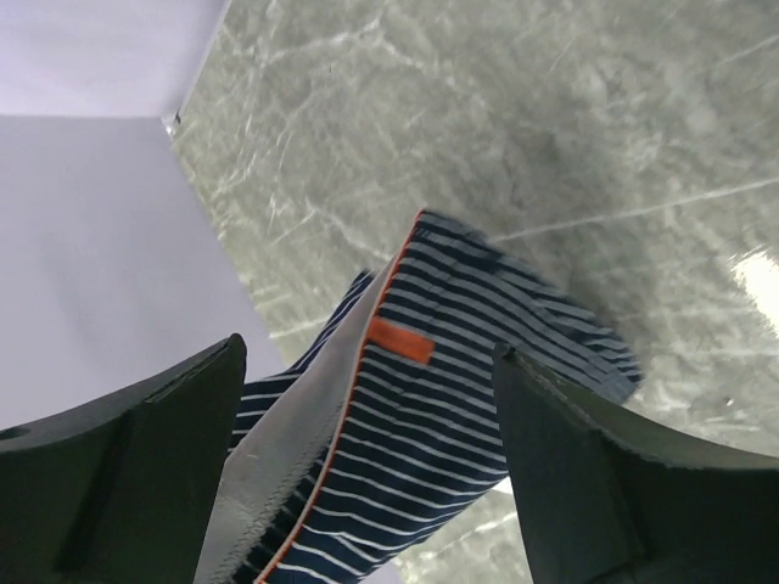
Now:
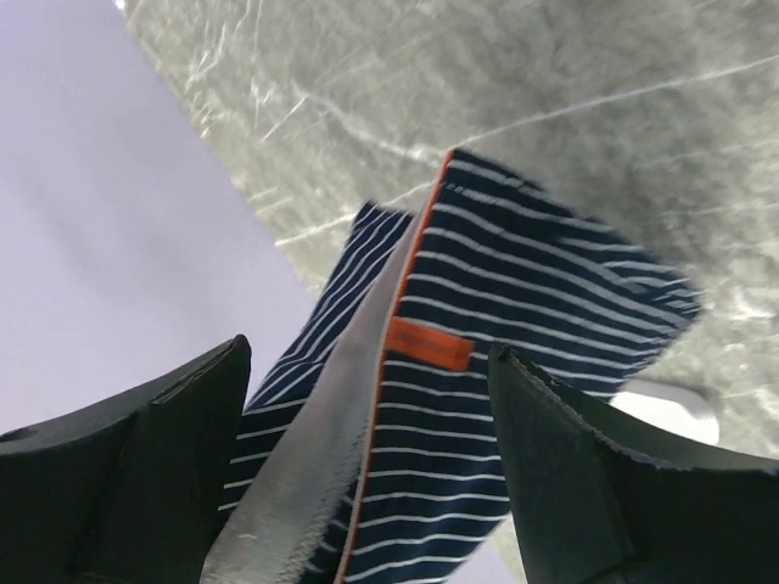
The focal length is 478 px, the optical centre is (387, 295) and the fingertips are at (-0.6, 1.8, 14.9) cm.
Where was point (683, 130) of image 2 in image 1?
[607, 253]
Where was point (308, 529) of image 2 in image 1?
[287, 476]
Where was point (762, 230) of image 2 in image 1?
[671, 333]
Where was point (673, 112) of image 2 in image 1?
[599, 240]
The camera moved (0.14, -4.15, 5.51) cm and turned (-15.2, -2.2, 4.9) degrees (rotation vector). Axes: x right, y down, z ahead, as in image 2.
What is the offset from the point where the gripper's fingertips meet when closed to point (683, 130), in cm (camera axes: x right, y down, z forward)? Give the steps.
Match in image 1: (607, 253)
Lens distortion: small
Corrected for the turn = (607, 253) rotated by (15.2, 2.2, -4.9) degrees = (635, 95)
Shift in x = 635 - 683 = -48 px
Pixels from centre = 635 - 387 = 248 px
Depth = (focal length × move right - pixels from centre × move ahead) / shift = (478 × 0.14 - 248 × 5.51) / (-48) = (66.92 - 1366.48) / (-48) = -1299.56 / (-48) = 27.1 cm
Right of the camera ≈ 17.0 cm
Down from the camera ≈ -9.5 cm
Offset = (right, down, depth) - fingertips = (17.0, -9.5, 27.1) - (-0.6, 1.8, 14.9) = (17.6, -11.3, 12.2) cm
Is that point where the fingertips would close? no
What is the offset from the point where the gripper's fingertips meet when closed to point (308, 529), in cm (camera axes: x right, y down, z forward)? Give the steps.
Match in image 1: (287, 476)
Lens distortion: small
Corrected for the turn = (287, 476) rotated by (15.2, 2.2, -4.9) degrees = (321, 347)
Shift in y = 347 - 529 = -182 px
Pixels from centre = 347 - 295 = 52 px
Depth = (focal length × move down - pixels from centre × move ahead) / shift = (478 × (-4.15) - 52 × 5.51) / (-182) = (-1983.7 - 286.52) / (-182) = -2270.22 / (-182) = 12.5 cm
Right of the camera = (x - centre x) × depth / focal length = (308 - 387) × 12.5 / 478 = -2.1 cm
Down from the camera = (y - centre y) × depth / focal length = (529 - 295) × 12.5 / 478 = 6.1 cm
Offset = (right, down, depth) - fingertips = (-2.1, 6.1, 12.5) - (-0.6, 1.8, 14.9) = (-1.5, 4.3, -2.4) cm
Is that point where the fingertips would close? maybe
